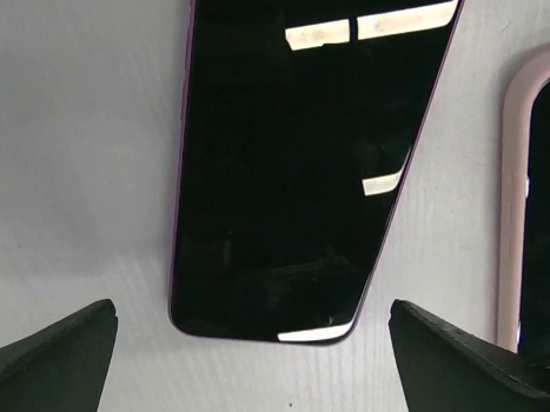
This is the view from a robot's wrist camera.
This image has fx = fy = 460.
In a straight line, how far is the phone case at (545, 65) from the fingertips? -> Approx. 115 mm.
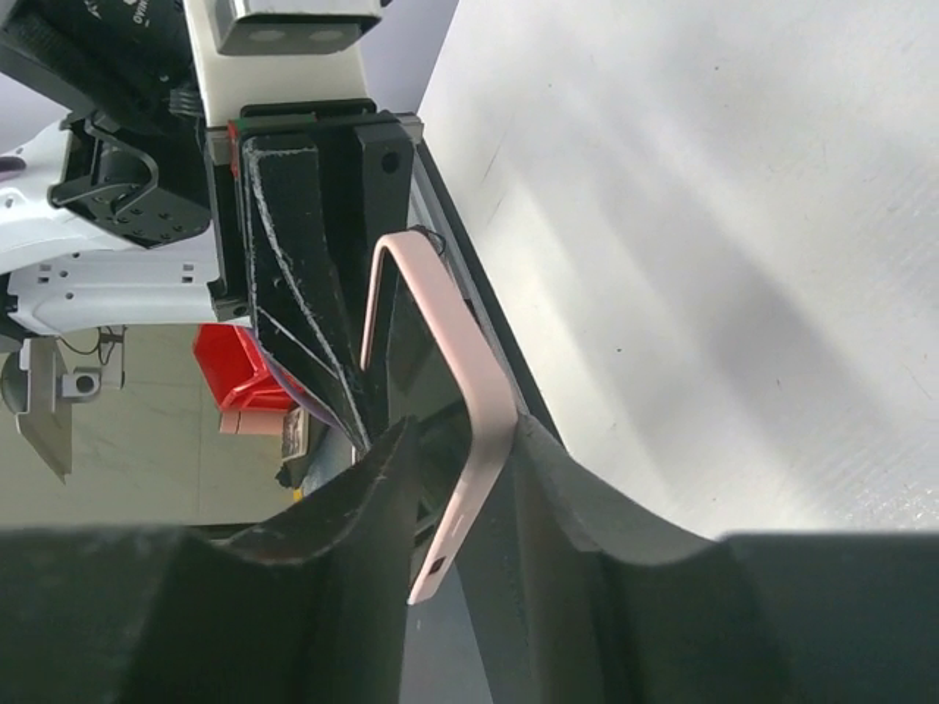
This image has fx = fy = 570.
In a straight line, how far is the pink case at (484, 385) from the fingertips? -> Approx. 14 mm.
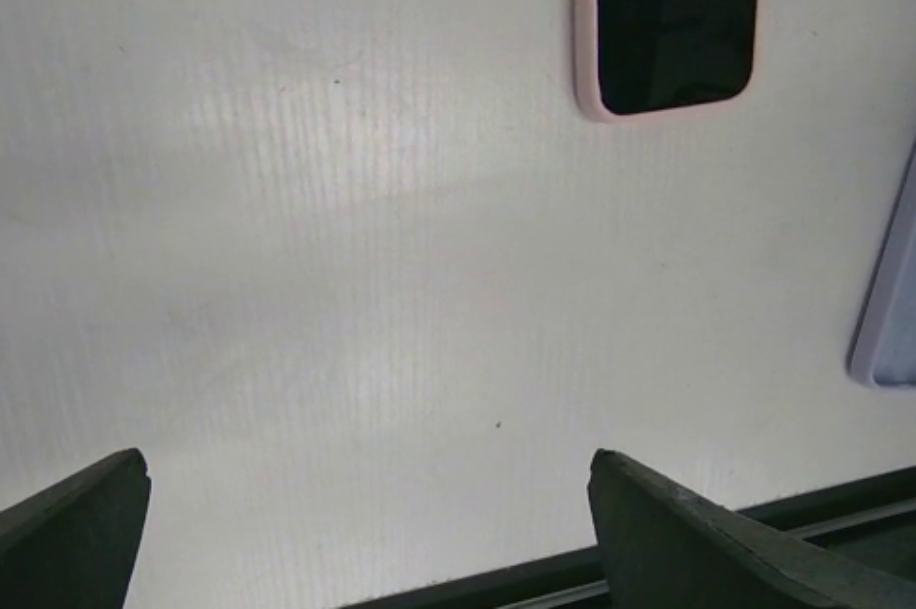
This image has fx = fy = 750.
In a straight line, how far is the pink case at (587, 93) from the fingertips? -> Approx. 188 mm.
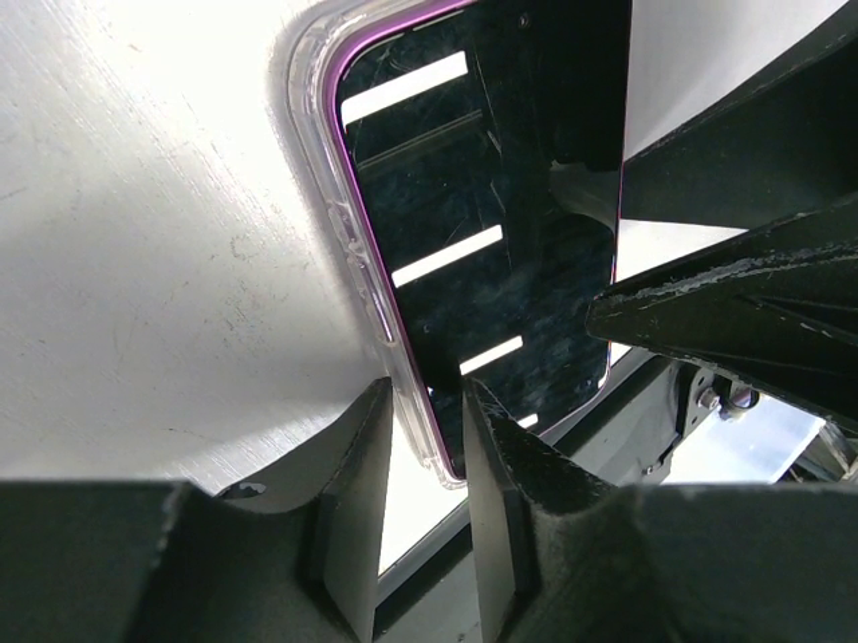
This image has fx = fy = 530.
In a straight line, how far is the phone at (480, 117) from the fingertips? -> Approx. 74 mm.
